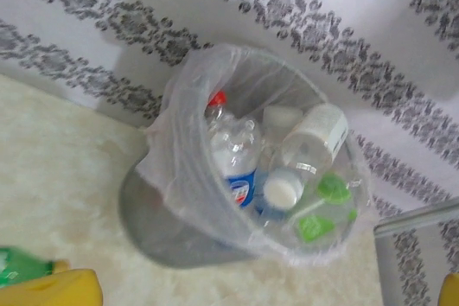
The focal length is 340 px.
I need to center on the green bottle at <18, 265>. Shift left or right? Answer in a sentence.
With the gripper as reference, the green bottle at <18, 265> sits to the left.
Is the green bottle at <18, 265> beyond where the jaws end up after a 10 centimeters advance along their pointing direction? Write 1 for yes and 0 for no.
1
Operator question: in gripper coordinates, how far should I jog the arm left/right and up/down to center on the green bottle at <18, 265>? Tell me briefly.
Move 27.9 centimeters to the left and 19.3 centimeters down.
